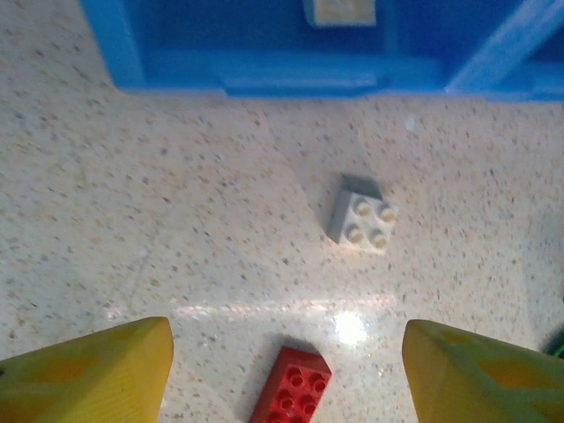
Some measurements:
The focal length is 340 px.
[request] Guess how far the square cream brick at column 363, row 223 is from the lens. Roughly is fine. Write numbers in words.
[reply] eight inches
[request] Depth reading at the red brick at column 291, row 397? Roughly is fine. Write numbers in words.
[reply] eight inches
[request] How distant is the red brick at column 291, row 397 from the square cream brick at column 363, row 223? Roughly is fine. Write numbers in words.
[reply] five inches
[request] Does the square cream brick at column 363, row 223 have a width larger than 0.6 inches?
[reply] yes
